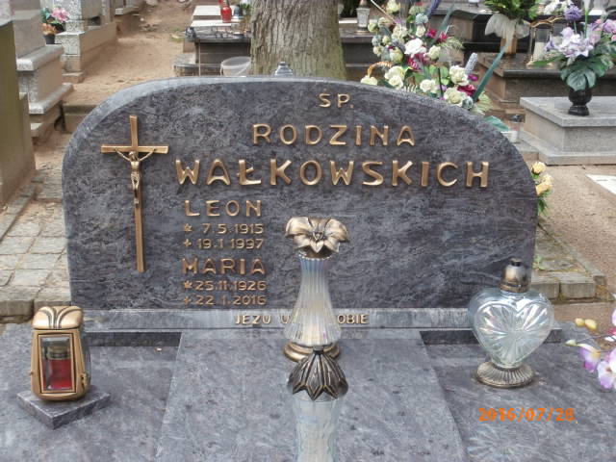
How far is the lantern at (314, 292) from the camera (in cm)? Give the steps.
Edge pixels: (302, 216), (301, 359)
Actual size ≈ 29.0 cm
Size in pixels = √((302 − 301)² + (359 − 216)²) = 143 px
Focal length ≈ 840 px
Distance = focal length × actual size / size in pixels = 840 × 29.0 / 143 = 170.3 cm
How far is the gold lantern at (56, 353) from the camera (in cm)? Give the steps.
Edge pixels: (60, 305), (60, 401)
Actual size ≈ 17.3 cm
Size in pixels = 401 − 305 = 96 px
Distance = focal length × actual size / size in pixels = 840 × 17.3 / 96 = 151.4 cm
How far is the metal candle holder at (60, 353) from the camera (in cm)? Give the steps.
Edge pixels: (59, 306), (60, 401)
Actual size ≈ 17.2 cm
Size in pixels = √((60 − 59)² + (401 − 306)²) = 95 px
Distance = focal length × actual size / size in pixels = 840 × 17.2 / 95 = 152.1 cm
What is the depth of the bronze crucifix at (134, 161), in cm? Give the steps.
Edge pixels: (105, 144), (142, 272)
Actual size ≈ 27.5 cm
Size in pixels = √((142 − 105)² + (272 − 144)²) = 133 px
Distance = focal length × actual size / size in pixels = 840 × 27.5 / 133 = 173.7 cm
